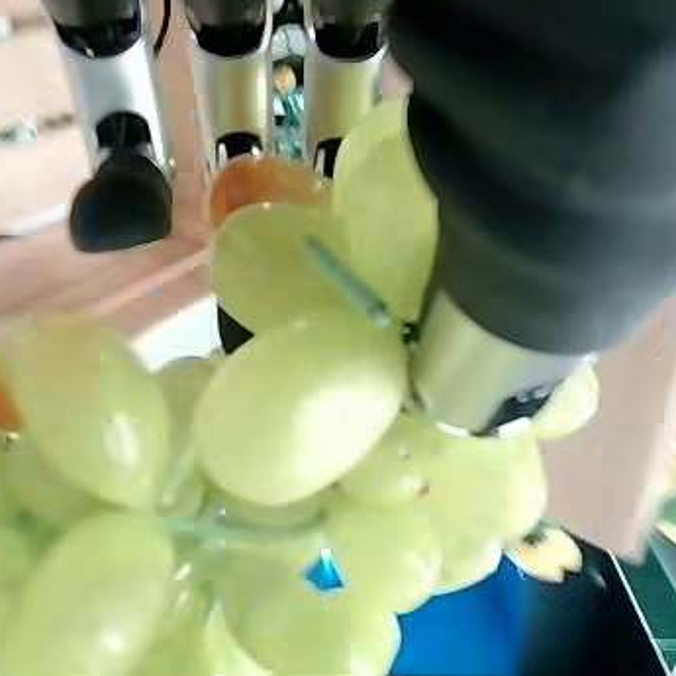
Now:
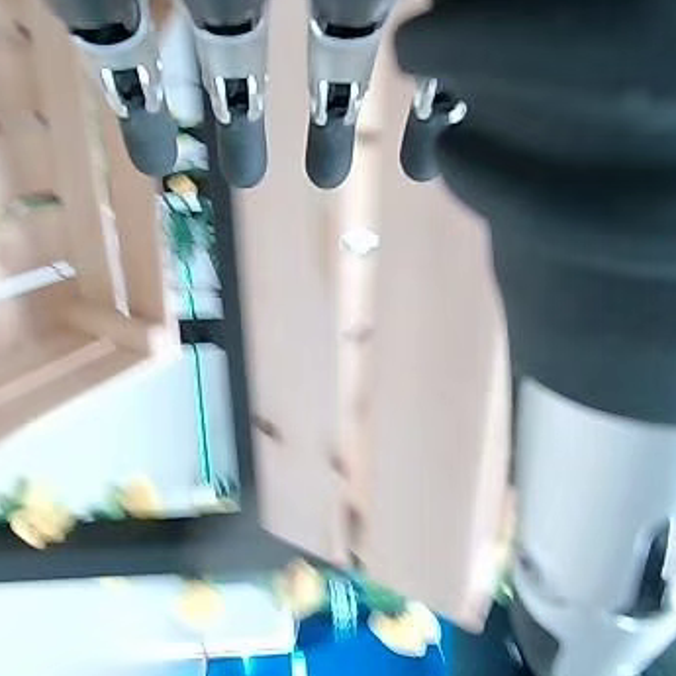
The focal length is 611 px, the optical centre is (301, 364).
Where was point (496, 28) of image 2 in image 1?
on the gripper
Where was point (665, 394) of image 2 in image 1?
on the gripper
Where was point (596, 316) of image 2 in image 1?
on the gripper
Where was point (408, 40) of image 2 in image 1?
on the gripper
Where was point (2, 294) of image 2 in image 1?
hidden
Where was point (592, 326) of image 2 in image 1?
on the gripper
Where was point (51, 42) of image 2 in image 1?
out of view
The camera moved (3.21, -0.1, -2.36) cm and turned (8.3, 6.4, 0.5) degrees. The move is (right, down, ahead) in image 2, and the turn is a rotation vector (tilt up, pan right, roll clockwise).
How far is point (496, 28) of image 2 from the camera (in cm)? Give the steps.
Match in image 1: it moves with the camera, so can't triangulate
Depth by eye ≈ 5.5 cm
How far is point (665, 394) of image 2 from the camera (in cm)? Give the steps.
Match in image 1: it moves with the camera, so can't triangulate
Depth by eye ≈ 6.6 cm
